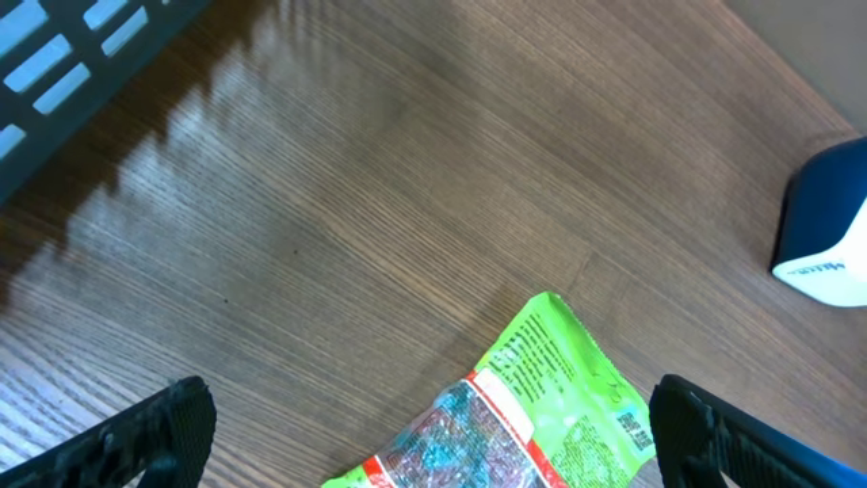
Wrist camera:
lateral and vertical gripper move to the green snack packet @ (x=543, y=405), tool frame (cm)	6.6 right, 12.9 down
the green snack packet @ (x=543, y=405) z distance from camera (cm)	26.1
